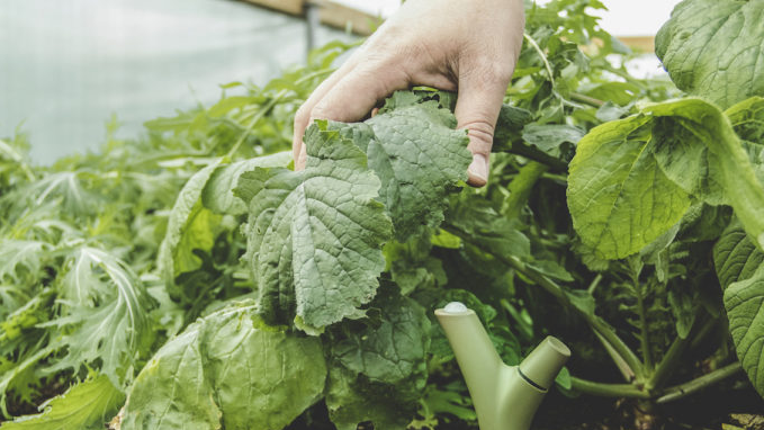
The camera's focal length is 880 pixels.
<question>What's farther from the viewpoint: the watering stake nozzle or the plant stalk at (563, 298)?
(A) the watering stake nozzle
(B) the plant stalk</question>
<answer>B</answer>
